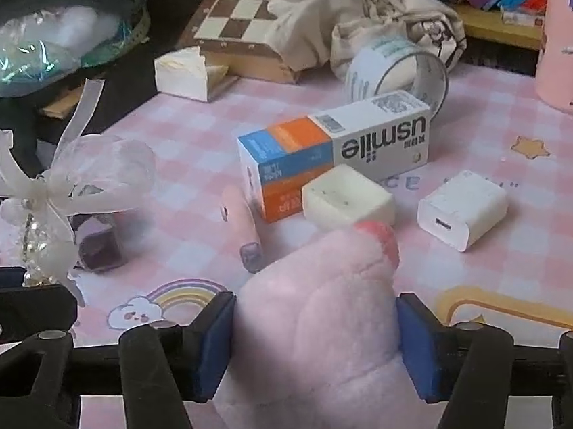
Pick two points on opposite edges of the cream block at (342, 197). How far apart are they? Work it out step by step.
Actual span ~ 6.3 cm
Edge pixels: (301, 200), (392, 194)
Apparent span = sqrt((392 - 301)**2 + (200 - 194)**2) = 91 px
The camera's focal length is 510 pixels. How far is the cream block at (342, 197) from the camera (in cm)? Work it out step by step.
Distance = focal length * actual span / apparent span = 510 * 6.3 / 91 = 35.3 cm
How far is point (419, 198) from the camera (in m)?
0.386
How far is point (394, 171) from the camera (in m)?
0.405
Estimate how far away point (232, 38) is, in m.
0.546
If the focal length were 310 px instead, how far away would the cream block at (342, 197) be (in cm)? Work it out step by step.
Distance = focal length * actual span / apparent span = 310 * 6.3 / 91 = 21.5 cm
